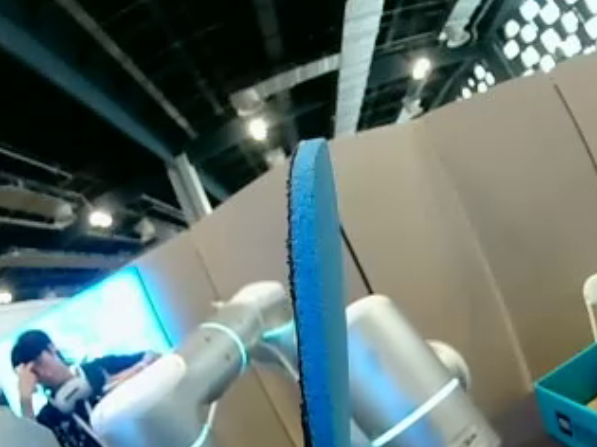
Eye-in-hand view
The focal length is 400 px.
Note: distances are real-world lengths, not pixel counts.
How far is it from the spot at pixel column 194, row 78 over to the spot at pixel column 567, row 135? Answer in a sentence. The spot at pixel column 194, row 78 and the spot at pixel column 567, row 135 sit about 450 centimetres from each other.
Of the spot at pixel column 370, row 21 and the spot at pixel column 546, row 366, is the latter farther from the camera? No
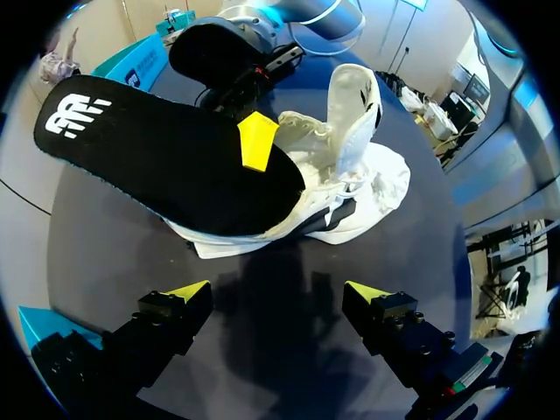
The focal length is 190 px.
How far is it from the spot at pixel column 262, row 271 over to the spot at pixel column 335, row 67? Answer in a sentence. The spot at pixel column 262, row 271 and the spot at pixel column 335, row 67 sit about 51 centimetres from each other.
Of the spot at pixel column 335, row 67 and the spot at pixel column 251, row 290, is the latter farther from the camera? No
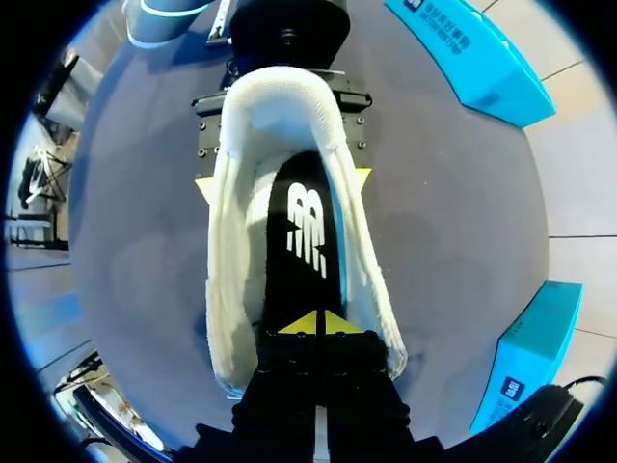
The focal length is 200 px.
How far is it from the spot at pixel column 395, row 204 over to the spot at pixel column 434, row 265? Answer in a sentence. The spot at pixel column 395, row 204 and the spot at pixel column 434, row 265 sit about 8 centimetres from each other.
Of the spot at pixel column 314, row 233 and the spot at pixel column 395, row 204, is the latter farther from the camera? Yes
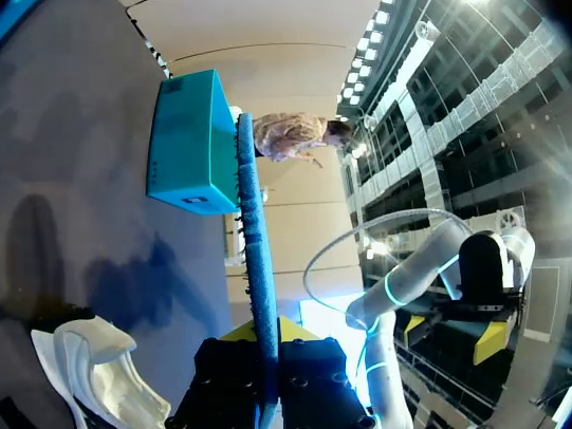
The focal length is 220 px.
How far is it from the spot at pixel column 159, row 354 over to the spot at pixel column 362, row 218? Answer in a sentence. The spot at pixel column 159, row 354 and the spot at pixel column 362, row 218 sit about 692 centimetres from each other.
Of the spot at pixel column 362, row 218 and the spot at pixel column 401, row 150, is the latter farther from the camera? No
